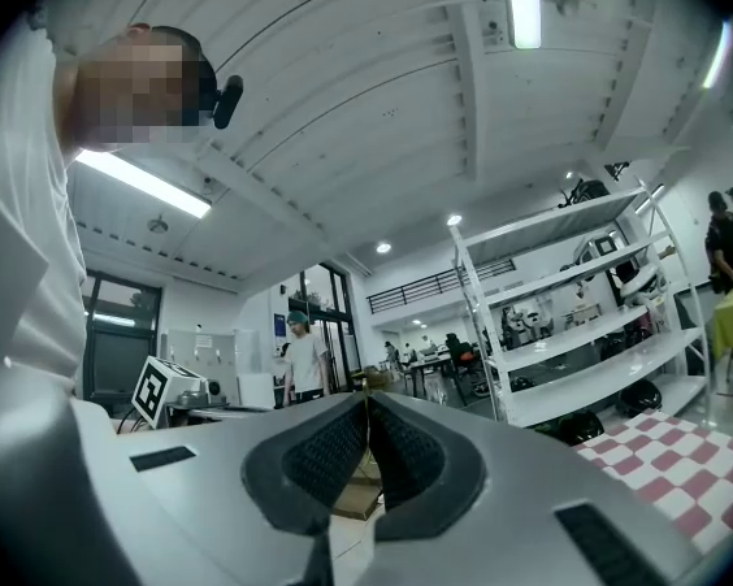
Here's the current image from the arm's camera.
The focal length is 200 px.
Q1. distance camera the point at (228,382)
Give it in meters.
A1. 2.12m

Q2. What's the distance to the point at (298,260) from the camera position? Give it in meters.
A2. 2.70m

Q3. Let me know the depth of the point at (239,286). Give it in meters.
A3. 3.11m

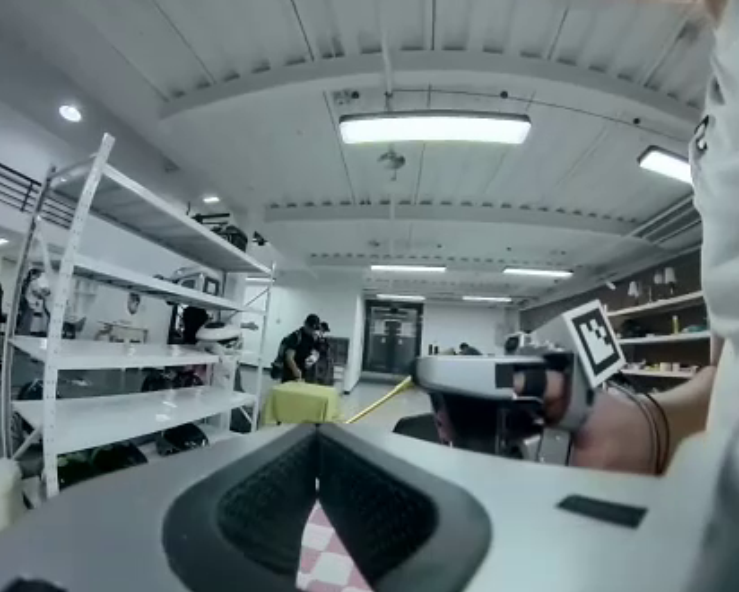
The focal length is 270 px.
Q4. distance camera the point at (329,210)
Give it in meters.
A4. 3.29m

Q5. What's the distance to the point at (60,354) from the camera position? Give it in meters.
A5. 0.64m

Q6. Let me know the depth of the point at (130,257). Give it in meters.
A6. 4.05m

